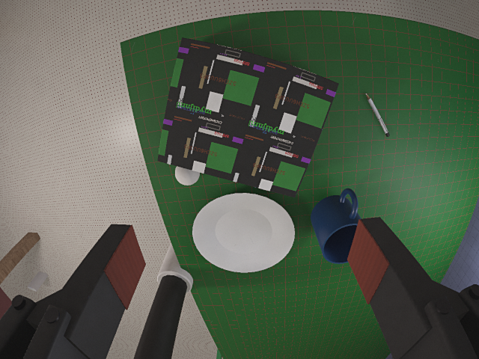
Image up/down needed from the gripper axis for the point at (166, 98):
up
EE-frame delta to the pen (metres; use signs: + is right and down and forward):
+0.235, -0.005, +0.303
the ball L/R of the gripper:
left
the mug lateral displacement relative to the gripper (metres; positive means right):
+0.151
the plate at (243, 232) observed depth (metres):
0.468
